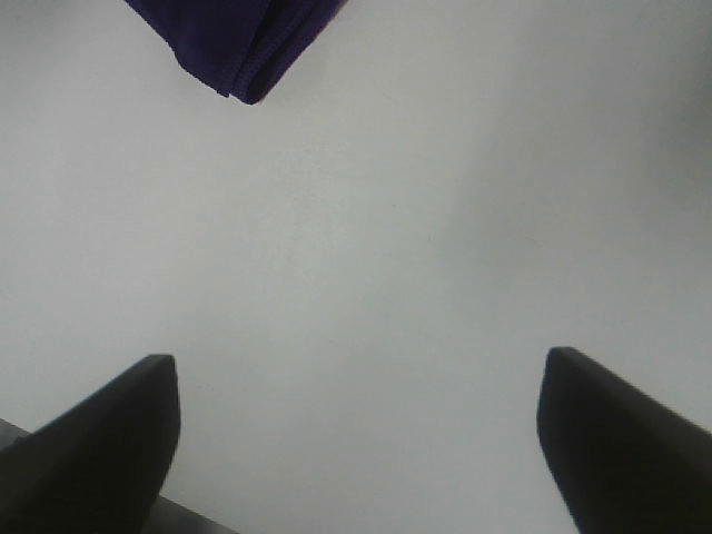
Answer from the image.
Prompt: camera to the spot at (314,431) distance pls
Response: The range from the camera to the spot at (314,431) is 33.5 cm.

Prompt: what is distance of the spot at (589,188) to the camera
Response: The spot at (589,188) lies at roughly 26.3 cm from the camera.

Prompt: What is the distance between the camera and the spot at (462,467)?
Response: The distance from the camera to the spot at (462,467) is 31.8 cm.

